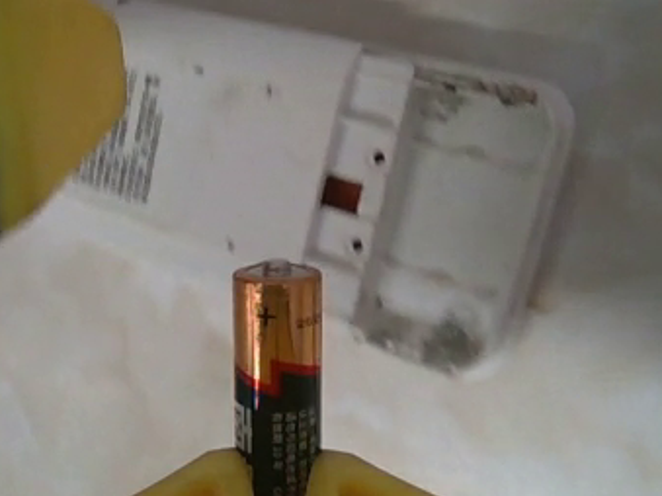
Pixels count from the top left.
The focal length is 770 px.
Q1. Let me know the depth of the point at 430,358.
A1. 13.6cm

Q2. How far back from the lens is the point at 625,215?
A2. 13.2cm

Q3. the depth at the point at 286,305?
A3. 8.3cm

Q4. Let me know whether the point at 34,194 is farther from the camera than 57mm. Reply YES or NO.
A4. YES

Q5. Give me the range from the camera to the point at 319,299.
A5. 8.6cm

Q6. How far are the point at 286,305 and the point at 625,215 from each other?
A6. 7.3cm

